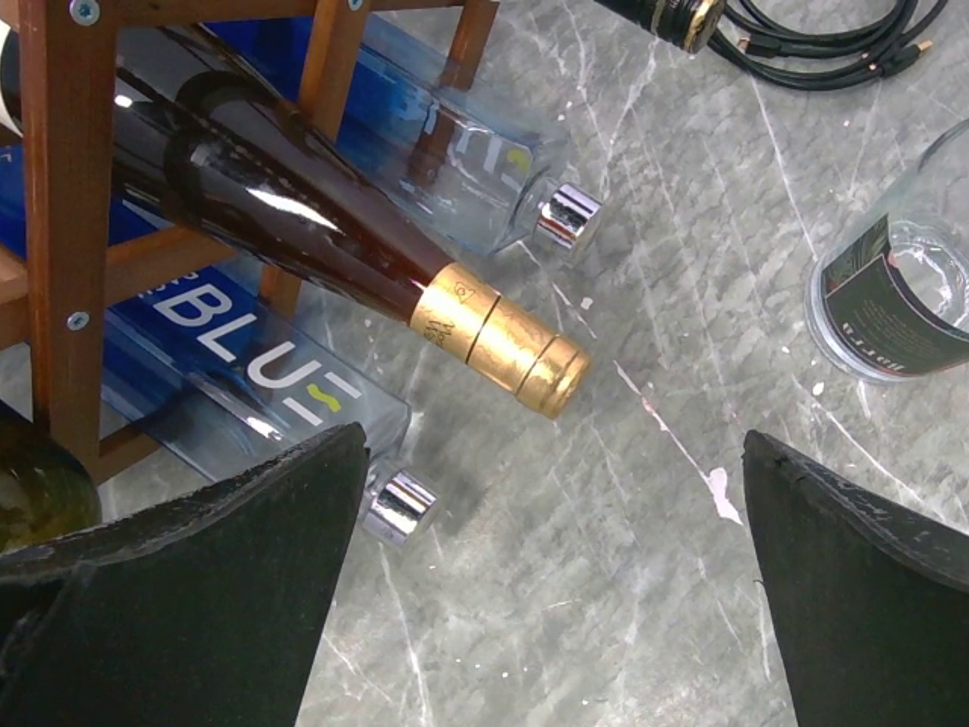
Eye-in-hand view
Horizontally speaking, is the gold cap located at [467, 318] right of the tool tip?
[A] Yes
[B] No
B
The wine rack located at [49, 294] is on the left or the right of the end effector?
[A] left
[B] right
A
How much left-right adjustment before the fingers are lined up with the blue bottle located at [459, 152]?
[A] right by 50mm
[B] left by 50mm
B
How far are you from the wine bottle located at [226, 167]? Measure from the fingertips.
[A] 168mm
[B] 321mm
A
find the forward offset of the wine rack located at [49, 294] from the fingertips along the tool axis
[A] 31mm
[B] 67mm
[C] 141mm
B
